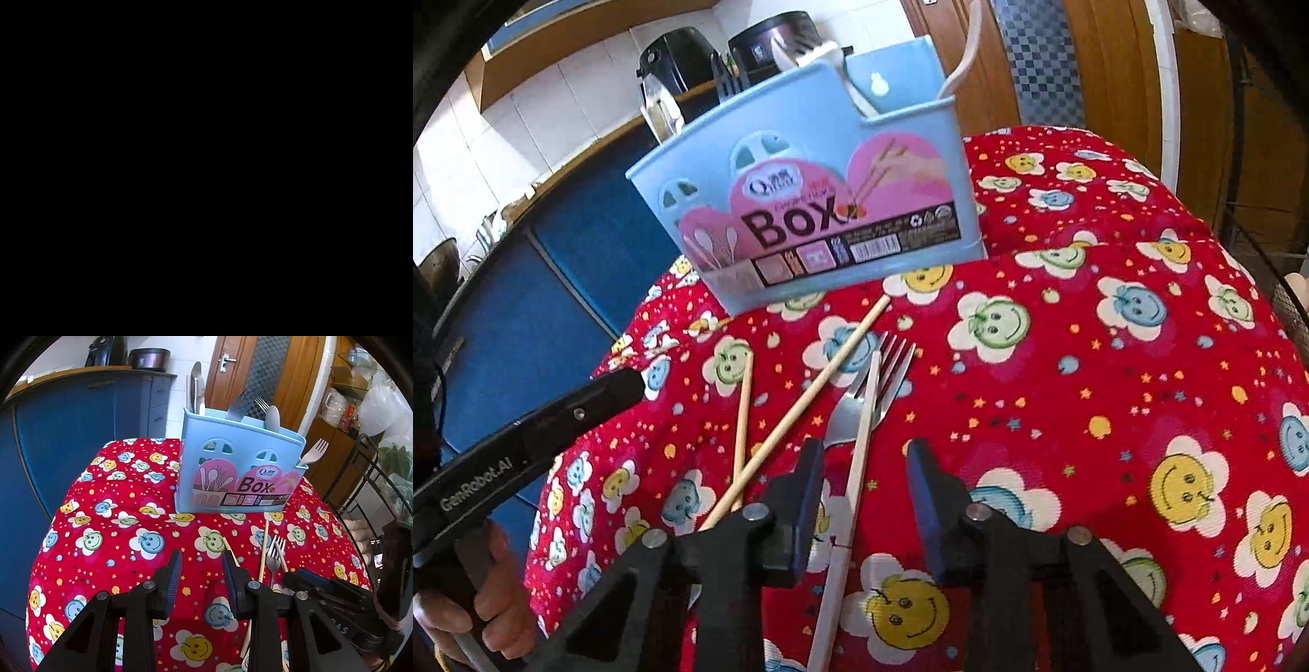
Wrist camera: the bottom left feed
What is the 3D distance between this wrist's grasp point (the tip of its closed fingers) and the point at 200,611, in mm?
63

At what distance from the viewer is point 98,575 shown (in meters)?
0.133

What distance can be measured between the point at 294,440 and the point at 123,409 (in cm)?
78.2

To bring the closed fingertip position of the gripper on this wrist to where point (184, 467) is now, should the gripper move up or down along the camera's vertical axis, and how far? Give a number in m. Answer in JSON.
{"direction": "up", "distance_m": 0.087}

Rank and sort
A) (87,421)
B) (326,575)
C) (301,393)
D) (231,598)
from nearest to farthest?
(231,598) < (326,575) < (87,421) < (301,393)

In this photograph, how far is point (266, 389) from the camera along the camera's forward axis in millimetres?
924

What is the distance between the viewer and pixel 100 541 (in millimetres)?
156

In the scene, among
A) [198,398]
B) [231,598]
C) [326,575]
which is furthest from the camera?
[326,575]

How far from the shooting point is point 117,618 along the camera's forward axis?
0.205 ft

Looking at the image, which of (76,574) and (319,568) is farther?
(319,568)

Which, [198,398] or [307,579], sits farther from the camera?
[198,398]

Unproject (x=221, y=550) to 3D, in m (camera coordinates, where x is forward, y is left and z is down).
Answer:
(0.186, -0.022, 0.044)

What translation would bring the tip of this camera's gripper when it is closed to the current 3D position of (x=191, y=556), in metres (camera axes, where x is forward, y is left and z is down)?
(0.046, 0.013, 0.014)

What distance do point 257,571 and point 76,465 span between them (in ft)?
2.079

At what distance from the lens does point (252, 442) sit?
153mm

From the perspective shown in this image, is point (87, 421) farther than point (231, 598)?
Yes

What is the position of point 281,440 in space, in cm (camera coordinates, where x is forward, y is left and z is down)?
(15.3, -8.9, -8.3)

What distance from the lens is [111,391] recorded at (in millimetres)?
435

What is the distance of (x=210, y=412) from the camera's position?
17.8 cm

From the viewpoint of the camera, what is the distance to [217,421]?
5.29 inches

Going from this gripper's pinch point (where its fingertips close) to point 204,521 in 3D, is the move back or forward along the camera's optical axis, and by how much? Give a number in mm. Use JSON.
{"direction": "forward", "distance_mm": 72}

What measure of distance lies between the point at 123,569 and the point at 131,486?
14.4 cm

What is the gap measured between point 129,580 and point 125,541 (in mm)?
44

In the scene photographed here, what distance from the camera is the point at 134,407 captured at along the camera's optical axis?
0.675 meters

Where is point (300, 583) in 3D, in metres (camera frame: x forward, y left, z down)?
(0.136, -0.104, 0.075)

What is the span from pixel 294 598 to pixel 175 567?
7.5 centimetres

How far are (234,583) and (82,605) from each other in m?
0.152
